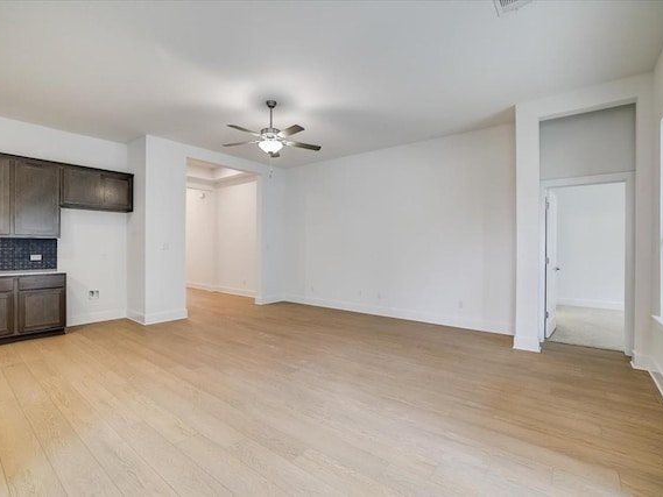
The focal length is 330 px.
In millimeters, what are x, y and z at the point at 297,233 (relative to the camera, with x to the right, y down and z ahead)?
(-770, -341, 7395)

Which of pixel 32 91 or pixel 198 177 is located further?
pixel 198 177

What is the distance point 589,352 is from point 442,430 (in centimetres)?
292

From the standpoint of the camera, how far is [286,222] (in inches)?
300

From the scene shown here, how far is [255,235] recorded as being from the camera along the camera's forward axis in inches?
293

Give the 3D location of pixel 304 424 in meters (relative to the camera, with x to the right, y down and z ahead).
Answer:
(-0.19, 1.24, 2.33)

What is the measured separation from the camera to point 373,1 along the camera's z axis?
2.33 m

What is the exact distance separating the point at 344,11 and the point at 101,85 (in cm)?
274

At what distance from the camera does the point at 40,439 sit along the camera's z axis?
2.07 metres

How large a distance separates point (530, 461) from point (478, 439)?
0.30 m

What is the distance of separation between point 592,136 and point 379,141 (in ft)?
9.25

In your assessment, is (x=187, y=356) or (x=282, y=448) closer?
(x=282, y=448)

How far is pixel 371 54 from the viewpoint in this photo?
295 cm

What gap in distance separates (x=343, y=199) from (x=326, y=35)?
402cm

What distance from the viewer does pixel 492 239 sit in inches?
194

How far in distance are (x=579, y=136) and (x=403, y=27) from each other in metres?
2.96

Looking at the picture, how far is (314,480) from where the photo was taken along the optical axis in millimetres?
1773

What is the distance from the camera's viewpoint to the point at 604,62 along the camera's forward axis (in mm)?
3174

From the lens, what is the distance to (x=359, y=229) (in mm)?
6369

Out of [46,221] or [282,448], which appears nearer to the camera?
[282,448]

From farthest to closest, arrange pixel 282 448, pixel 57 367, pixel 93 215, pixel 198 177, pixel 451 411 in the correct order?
pixel 198 177 → pixel 93 215 → pixel 57 367 → pixel 451 411 → pixel 282 448

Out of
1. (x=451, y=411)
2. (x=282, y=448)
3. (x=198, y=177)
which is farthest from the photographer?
(x=198, y=177)

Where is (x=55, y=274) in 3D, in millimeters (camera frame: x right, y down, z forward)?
(-3760, 348, 4385)
